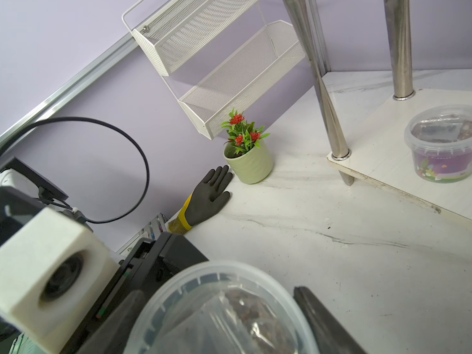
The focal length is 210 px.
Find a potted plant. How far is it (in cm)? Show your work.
Location: (247, 155)
Edge pixels: (241, 113), (252, 183)
Size in pixels = √((252 - 241)² + (183 - 113)²) = 71 px
Actual size ≈ 16.3 cm
Distance from the camera = focal length × actual size / size in pixels = 210 × 16.3 / 71 = 48.2 cm
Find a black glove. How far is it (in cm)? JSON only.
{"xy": [209, 197], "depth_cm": 57.4}
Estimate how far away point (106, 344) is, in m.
0.07
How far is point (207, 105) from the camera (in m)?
0.60
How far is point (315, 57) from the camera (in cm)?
27.6
